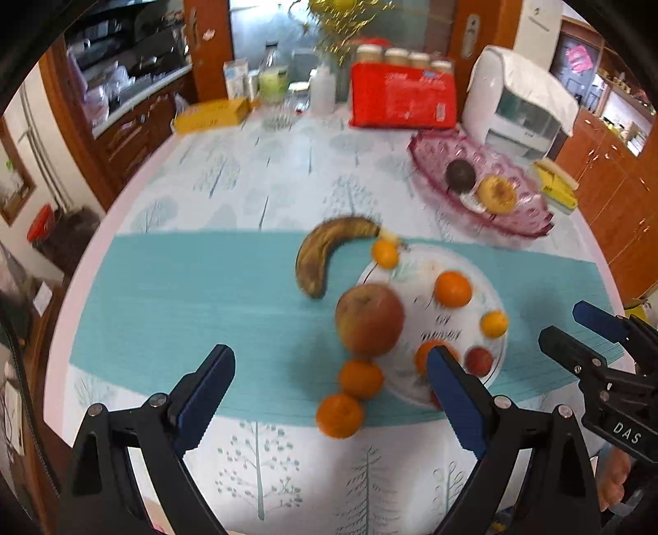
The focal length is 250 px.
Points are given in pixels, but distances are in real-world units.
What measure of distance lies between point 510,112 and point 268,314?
672 mm

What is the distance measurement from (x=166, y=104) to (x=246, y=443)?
1949 mm

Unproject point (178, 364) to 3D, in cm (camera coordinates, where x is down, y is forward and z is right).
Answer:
(9.2, 22.6, -16.0)

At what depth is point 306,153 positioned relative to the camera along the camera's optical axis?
424 millimetres

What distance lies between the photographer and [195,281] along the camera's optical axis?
0.916 feet

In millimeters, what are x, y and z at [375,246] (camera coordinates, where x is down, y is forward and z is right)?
(-37, 285, 55)

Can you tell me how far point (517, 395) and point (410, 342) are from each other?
0.525ft

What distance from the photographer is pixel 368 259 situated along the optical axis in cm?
30.4

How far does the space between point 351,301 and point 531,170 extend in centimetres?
61.6

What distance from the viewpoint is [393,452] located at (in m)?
0.191

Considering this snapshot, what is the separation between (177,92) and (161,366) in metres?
1.987

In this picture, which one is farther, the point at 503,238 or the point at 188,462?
the point at 503,238

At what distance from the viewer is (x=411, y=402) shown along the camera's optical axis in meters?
0.218

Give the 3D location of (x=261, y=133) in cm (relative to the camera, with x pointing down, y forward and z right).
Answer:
(-31.8, 47.2, -14.4)

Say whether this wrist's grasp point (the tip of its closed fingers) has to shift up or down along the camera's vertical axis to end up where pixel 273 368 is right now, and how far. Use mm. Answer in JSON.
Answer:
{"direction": "down", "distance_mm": 53}

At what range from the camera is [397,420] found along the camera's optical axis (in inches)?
8.21

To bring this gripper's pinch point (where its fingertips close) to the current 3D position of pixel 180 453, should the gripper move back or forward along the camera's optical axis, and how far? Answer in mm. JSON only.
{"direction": "back", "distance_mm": 77}

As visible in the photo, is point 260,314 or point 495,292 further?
point 495,292

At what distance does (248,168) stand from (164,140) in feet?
4.891

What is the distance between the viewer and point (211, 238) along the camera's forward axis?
315mm

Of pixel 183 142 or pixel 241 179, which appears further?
pixel 183 142

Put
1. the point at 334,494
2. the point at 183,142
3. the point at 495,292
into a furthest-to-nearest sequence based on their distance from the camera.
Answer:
the point at 183,142
the point at 495,292
the point at 334,494

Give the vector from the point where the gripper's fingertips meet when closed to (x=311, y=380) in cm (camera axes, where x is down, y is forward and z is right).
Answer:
(6.2, 9.8, -1.6)

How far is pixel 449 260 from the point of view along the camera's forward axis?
309 millimetres

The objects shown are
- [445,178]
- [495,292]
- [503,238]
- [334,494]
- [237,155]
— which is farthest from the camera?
[237,155]

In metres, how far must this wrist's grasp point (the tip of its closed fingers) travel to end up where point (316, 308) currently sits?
0.138

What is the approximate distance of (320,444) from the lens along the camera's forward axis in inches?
7.73
